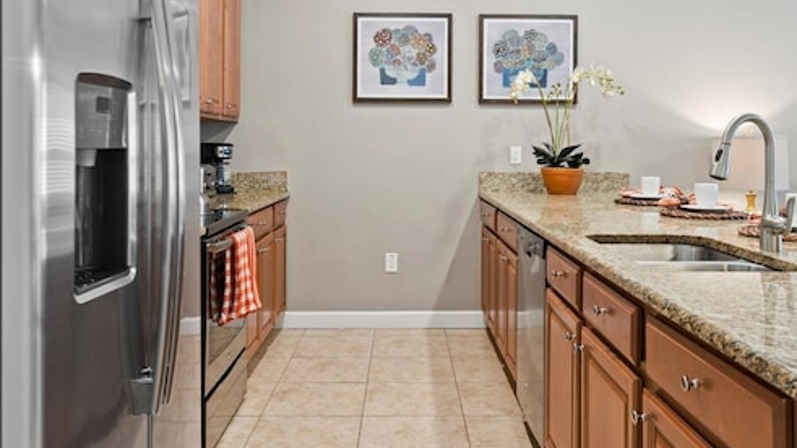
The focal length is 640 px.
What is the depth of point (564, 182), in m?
3.752
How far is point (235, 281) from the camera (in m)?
2.555
